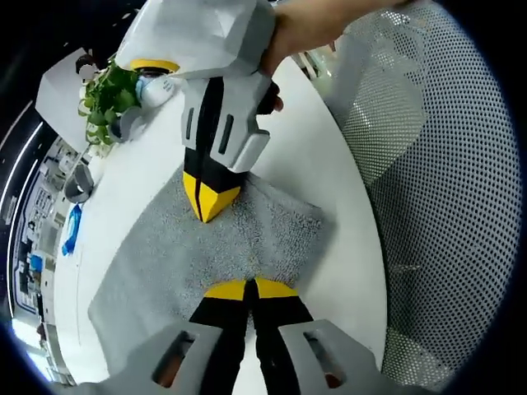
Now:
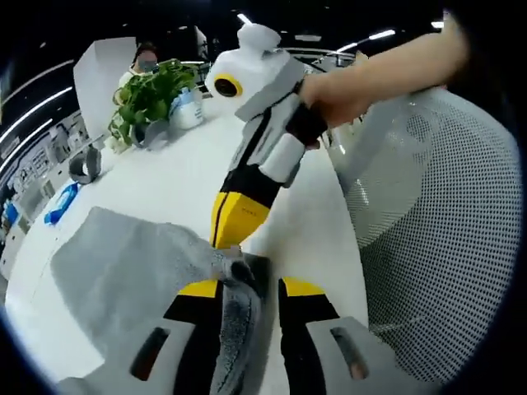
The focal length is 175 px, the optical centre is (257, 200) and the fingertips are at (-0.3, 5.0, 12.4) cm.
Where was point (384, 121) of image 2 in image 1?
[368, 40]
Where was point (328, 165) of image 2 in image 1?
[317, 99]
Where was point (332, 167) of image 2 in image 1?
[321, 100]
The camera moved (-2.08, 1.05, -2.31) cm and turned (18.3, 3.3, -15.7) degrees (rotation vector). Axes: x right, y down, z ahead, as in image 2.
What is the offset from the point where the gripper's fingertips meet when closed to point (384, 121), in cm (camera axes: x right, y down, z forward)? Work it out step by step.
Same point in image 1: (368, 40)
Lens distortion: too large to triangulate
Depth by eye ≈ 17.5 cm
Right of the camera ≈ 17.6 cm
Down from the camera ≈ -10.9 cm
Offset = (right, down, depth) - fingertips = (17.6, -10.9, 17.5) - (-0.3, 5.0, 12.4) = (17.9, -15.9, 5.1) cm
Between the fingers? no
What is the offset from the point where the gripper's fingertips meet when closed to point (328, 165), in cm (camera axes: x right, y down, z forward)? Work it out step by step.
Same point in image 1: (317, 99)
Lens distortion: too large to triangulate
Depth by eye ≈ 28.7 cm
Right of the camera ≈ 12.6 cm
Down from the camera ≈ -6.1 cm
Offset = (right, down, depth) - fingertips = (12.6, -6.1, 28.7) - (-0.3, 5.0, 12.4) = (12.9, -11.1, 16.3) cm
Between the fingers? no
